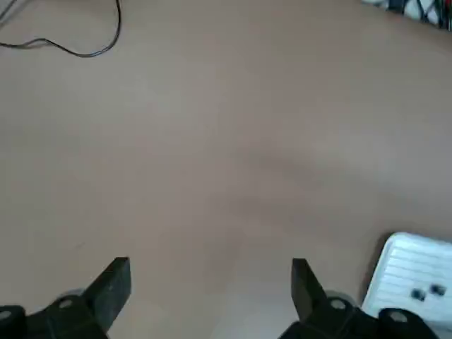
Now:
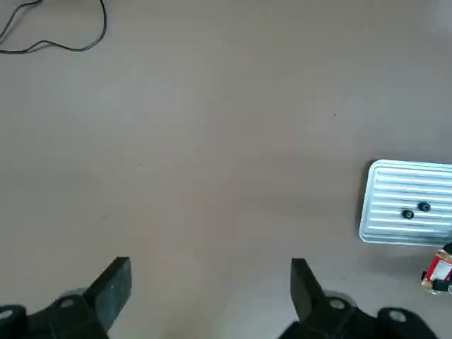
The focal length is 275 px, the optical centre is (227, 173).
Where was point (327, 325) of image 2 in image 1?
on the gripper
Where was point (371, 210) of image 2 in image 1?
[379, 287]
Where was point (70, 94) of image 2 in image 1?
[64, 105]
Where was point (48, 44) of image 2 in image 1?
[47, 44]
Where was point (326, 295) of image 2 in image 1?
on the gripper
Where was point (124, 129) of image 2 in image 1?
[119, 154]
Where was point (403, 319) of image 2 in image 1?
on the gripper
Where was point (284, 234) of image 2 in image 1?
[279, 296]
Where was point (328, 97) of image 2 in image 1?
[354, 155]
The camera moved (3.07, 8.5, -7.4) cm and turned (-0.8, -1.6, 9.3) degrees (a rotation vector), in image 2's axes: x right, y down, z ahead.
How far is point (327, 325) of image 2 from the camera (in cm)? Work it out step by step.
Match in image 1: it moves with the camera, so can't triangulate
Depth ≈ 8.2 cm
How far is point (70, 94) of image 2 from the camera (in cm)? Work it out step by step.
Match in image 1: (64, 105)
Lens distortion: small
Corrected for the turn = (64, 105) rotated by (0.8, 1.6, -9.3) degrees = (65, 128)
Shift in y = 128 − 94 = 34 px
Pixels from centre = 128 − 173 = -45 px
Depth = (focal length × move down − pixels from centre × move ahead) / shift = (275 × 8.5 − (-45) × (-7.4)) / 34 = (2337.5 − 333) / 34 = 2004.5 / 34 = 59.0 cm
